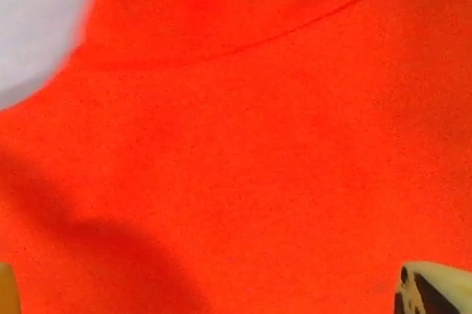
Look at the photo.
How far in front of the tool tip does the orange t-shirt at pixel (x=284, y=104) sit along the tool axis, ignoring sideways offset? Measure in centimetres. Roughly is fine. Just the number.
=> 12
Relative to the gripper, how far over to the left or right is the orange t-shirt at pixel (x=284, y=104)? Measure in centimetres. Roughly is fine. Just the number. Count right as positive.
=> 3
